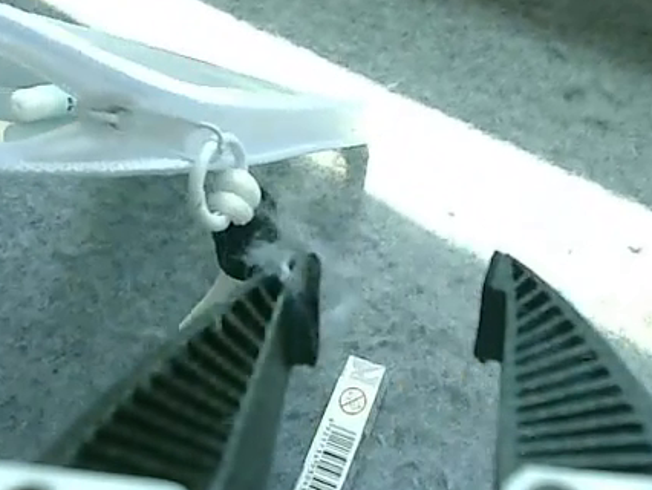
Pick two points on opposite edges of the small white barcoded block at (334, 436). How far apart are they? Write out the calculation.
Physical size ≈ 1.6 cm
Edge pixels: (318, 430), (359, 447)
Size in the image = √((359 - 318)² + (447 - 430)²) = 44 px
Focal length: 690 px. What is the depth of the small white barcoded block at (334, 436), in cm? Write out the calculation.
Depth = focal length · physical size / size in the image = 690 · 1.6 / 44 = 25.1 cm
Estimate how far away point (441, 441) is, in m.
0.254
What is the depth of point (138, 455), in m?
0.081
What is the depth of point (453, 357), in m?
0.274
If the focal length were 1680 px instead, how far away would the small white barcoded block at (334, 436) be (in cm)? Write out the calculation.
Depth = focal length · physical size / size in the image = 1680 · 1.6 / 44 = 61.1 cm
